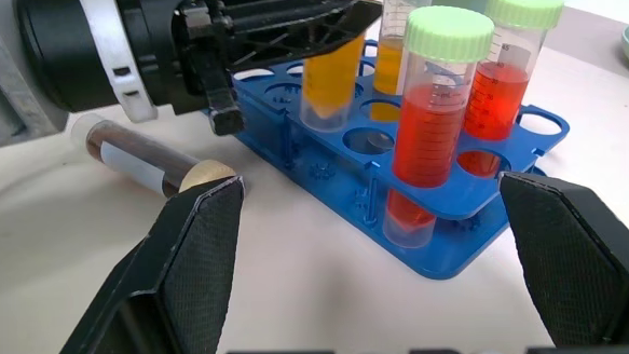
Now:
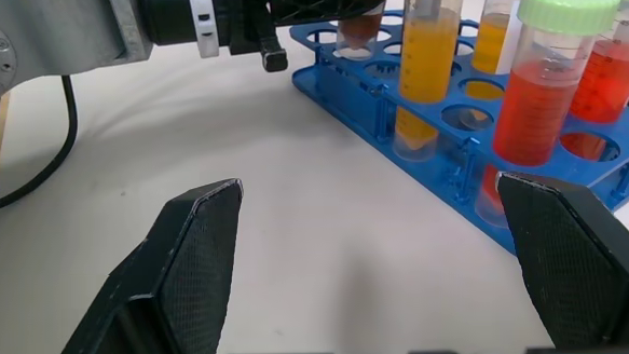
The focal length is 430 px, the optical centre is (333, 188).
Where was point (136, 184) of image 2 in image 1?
[15, 229]
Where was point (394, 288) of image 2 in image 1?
[304, 323]
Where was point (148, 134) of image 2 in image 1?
[31, 171]
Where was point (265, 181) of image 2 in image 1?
hidden
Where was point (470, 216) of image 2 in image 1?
[379, 239]
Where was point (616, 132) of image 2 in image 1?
[507, 148]
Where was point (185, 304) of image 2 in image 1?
on the gripper
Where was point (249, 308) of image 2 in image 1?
out of view
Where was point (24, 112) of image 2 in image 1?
out of view
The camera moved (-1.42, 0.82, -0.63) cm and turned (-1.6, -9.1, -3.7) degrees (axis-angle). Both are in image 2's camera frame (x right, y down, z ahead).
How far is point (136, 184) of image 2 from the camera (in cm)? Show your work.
Match in image 1: (15, 229)
Lens distortion: too large to triangulate
Depth by eye ≈ 25.7 cm
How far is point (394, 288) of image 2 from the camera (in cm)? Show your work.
Match in image 1: (304, 323)
Lens distortion: small
Without the rotation = (304, 323) rotated by (1.6, 9.1, 3.7) degrees = (364, 310)
Disparity in x = 364 - 394 = -30 px
Pixels from centre = 364 - 333 = 31 px
Depth = (focal length * move right - pixels from centre * move ahead) / disparity = (430 * (-1.42) - 31 * (-0.63)) / (-30) = (-610.6 - (-19.53)) / (-30) = -591.07 / (-30) = 19.7 cm
